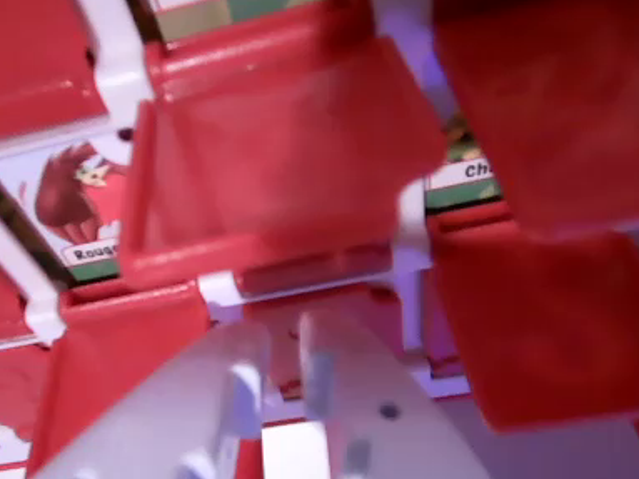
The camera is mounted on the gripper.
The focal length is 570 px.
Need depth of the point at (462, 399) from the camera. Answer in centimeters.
14.3 cm.
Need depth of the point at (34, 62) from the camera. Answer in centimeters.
6.2 cm.
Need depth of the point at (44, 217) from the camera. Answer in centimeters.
8.7 cm.
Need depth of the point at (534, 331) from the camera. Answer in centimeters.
8.1 cm.
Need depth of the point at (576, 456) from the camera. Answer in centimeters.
14.3 cm.
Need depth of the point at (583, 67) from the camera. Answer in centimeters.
5.7 cm.
